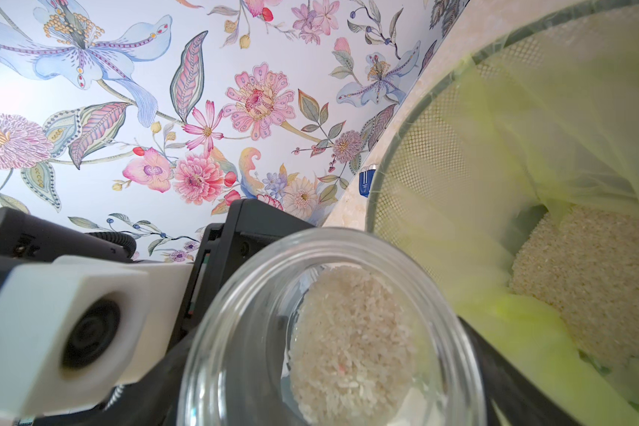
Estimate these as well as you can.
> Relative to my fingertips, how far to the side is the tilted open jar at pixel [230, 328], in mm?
35 millimeters to the left
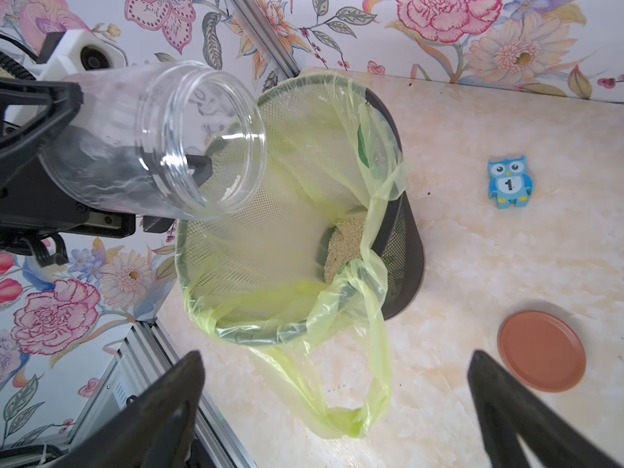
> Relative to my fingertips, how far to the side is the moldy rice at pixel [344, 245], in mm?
13 millimeters to the right
